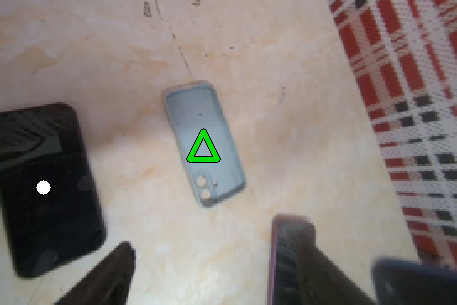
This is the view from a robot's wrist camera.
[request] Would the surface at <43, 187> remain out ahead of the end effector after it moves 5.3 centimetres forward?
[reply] Yes.
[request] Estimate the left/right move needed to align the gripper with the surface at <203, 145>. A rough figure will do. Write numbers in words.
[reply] Left by one centimetre.
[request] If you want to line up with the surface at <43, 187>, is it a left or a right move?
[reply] Left.
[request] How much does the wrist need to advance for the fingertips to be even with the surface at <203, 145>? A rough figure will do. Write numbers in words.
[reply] Seventeen centimetres.
